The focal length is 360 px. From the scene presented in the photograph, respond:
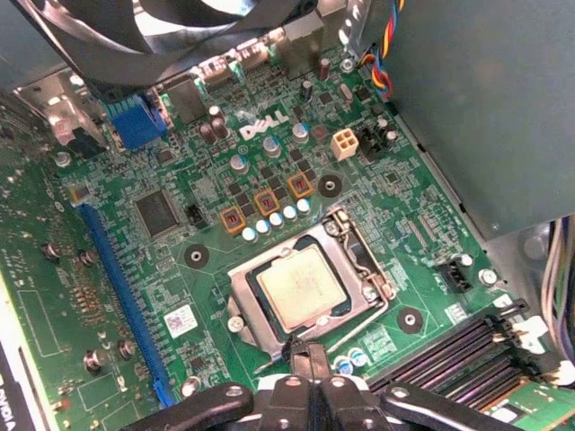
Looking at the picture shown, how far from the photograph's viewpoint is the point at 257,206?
0.583 feet

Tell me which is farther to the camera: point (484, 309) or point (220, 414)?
point (484, 309)

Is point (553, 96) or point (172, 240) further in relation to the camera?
point (172, 240)

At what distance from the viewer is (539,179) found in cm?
13.6

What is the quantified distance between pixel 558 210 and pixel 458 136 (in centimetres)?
5.3

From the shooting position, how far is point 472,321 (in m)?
0.164

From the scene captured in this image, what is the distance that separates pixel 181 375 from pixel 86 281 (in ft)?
0.200

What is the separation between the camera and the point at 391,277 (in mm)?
174

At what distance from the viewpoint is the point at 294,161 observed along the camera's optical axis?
7.38 inches

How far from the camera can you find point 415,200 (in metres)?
0.183

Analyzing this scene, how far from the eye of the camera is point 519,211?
15.4 centimetres

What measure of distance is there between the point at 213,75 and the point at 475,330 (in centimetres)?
18.4

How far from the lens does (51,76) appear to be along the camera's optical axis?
0.153m

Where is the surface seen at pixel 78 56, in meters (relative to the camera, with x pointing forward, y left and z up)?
(0.114, 0.068, 0.053)

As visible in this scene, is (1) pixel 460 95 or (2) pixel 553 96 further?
(1) pixel 460 95

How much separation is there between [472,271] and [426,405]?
0.357 feet

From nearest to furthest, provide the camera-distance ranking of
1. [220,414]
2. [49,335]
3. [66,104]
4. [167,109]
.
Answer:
[220,414] < [49,335] < [66,104] < [167,109]

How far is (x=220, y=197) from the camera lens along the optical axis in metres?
0.183

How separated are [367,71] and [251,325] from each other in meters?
0.151

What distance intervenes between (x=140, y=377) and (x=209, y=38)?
5.49 inches

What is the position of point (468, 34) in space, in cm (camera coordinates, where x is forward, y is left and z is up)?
(13.3, -6.8, 7.0)

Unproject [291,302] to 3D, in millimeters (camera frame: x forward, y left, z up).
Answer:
(165, -2, -38)

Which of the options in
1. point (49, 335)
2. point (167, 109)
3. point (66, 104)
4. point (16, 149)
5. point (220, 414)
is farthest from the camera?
point (167, 109)
